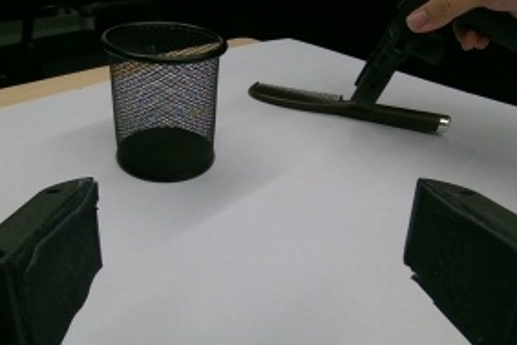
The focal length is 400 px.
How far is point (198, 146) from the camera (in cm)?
30.9
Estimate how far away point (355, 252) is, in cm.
26.6
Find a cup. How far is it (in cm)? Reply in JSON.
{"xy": [167, 84], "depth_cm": 26.6}
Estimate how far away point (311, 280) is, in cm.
24.3
